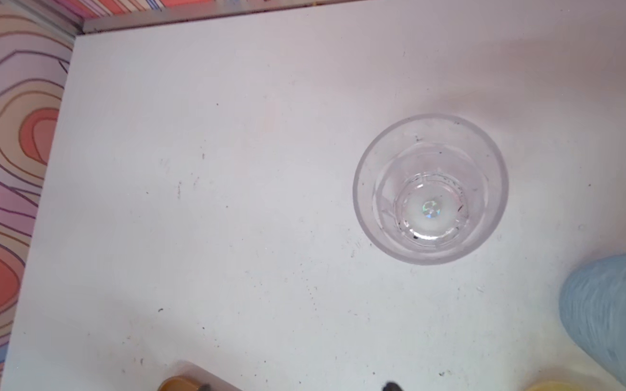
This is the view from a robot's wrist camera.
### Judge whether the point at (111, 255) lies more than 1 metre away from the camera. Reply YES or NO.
NO.

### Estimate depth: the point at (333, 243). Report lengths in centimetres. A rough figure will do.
~30 centimetres.

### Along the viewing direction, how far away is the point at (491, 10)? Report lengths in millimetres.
~285 millimetres.

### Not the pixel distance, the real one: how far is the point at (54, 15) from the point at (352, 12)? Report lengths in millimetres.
~521 millimetres.

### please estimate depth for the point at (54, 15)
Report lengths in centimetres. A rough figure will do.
~53 centimetres.

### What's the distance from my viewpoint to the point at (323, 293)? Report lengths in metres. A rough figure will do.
~0.30 metres.

